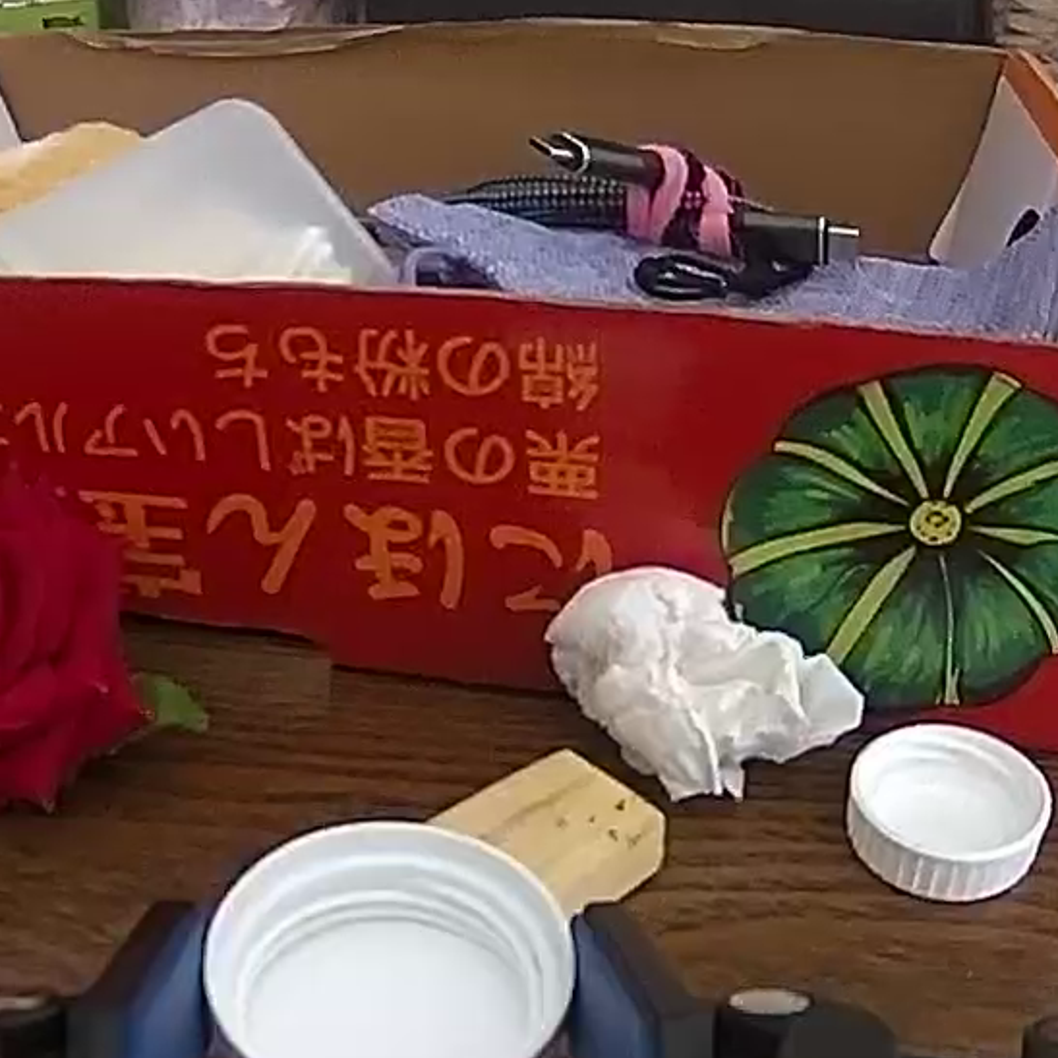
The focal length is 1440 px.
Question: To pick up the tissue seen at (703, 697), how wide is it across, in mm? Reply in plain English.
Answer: The width across the tissue seen at (703, 697) works out to 25 millimetres.

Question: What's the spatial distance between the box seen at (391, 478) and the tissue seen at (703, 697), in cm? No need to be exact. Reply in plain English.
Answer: Going straight from the box seen at (391, 478) to the tissue seen at (703, 697) covers 6 centimetres.

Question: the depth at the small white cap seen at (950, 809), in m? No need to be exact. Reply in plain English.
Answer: The estimated depth of the small white cap seen at (950, 809) from the camera is 0.20 metres.

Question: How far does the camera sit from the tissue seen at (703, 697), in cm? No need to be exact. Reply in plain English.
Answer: Seen from the camera, the tissue seen at (703, 697) lies at a depth of 20 centimetres.

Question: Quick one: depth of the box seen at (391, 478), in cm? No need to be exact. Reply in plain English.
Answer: Seen from the camera, the box seen at (391, 478) lies at a depth of 22 centimetres.

